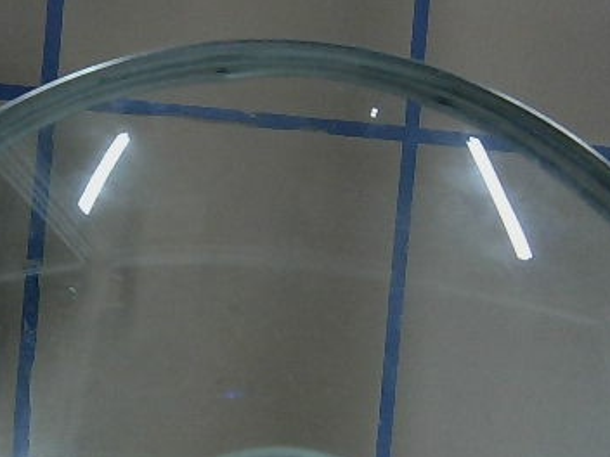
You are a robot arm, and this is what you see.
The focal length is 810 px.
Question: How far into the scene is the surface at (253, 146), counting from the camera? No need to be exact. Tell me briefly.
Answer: The surface at (253, 146) sits 0.53 m from the camera.

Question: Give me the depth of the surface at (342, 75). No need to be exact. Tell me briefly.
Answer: The surface at (342, 75) has a depth from the camera of 0.20 m.

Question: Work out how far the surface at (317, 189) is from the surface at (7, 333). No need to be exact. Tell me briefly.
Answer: Measured in 3D, the distance from the surface at (317, 189) to the surface at (7, 333) is 0.22 m.

